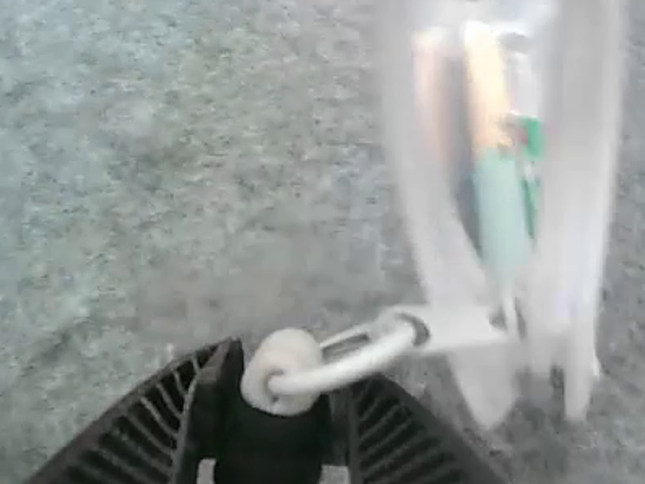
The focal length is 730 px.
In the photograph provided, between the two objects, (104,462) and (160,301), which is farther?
(160,301)

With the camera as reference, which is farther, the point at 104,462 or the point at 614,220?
the point at 614,220

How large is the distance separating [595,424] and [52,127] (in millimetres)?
233

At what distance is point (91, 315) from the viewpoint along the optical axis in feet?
0.815

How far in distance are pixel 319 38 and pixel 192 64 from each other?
2.63 inches

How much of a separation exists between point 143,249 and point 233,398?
0.157m

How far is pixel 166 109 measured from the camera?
0.995 feet

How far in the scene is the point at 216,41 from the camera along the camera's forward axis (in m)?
0.334

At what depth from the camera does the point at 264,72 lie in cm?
32.8

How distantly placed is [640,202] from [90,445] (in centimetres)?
29.8

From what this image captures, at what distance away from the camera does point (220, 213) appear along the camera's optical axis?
27.9cm

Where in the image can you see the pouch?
[551,181]

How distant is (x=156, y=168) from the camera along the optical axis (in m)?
0.284

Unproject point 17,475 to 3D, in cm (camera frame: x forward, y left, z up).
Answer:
(22.1, 9.1, -6.9)

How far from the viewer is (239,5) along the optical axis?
353mm

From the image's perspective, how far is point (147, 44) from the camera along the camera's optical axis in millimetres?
324

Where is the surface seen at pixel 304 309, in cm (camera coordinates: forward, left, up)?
(26.6, 0.6, -2.4)

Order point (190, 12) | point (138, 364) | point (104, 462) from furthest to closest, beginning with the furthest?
point (190, 12) > point (138, 364) > point (104, 462)
